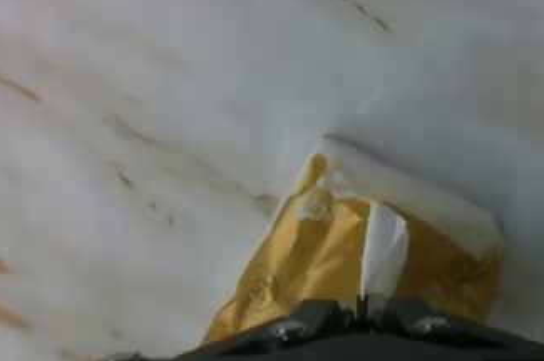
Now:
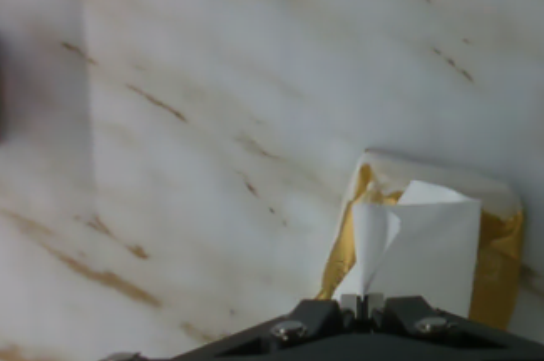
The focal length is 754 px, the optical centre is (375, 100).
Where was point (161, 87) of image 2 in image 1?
[8, 61]
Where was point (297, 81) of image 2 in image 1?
[173, 43]
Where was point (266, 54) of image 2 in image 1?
[133, 12]
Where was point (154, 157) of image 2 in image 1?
[7, 149]
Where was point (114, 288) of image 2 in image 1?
out of view
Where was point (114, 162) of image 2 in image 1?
out of view
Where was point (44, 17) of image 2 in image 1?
out of view
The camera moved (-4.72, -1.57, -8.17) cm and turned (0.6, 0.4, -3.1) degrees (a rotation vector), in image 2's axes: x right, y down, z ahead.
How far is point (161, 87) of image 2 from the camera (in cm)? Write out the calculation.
In image 1: (8, 61)
Lens distortion: small
With the camera's turn undone = (8, 61) rotated by (-0.6, -0.4, 3.1) degrees = (4, 49)
Shift in x = 4 - 161 = -157 px
Pixels from centre = 4 - 375 = -371 px
Depth = (focal length · move right - pixels from centre · move ahead) / shift = (754 · (-4.72) - (-371) · (-8.17)) / (-157) = (-3558.88 - 3031.07) / (-157) = -6589.95 / (-157) = 42.0 cm
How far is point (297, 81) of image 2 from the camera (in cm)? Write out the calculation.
In image 1: (173, 43)
Lens distortion: small
With the camera's turn undone = (173, 43) rotated by (-0.6, -0.4, 3.1) degrees = (171, 40)
Shift in x = 171 - 297 = -126 px
Pixels from centre = 171 - 375 = -204 px
Depth = (focal length · move right - pixels from centre · move ahead) / shift = (754 · (-4.72) - (-204) · (-8.17)) / (-126) = (-3558.88 - 1666.68) / (-126) = -5225.56 / (-126) = 41.5 cm
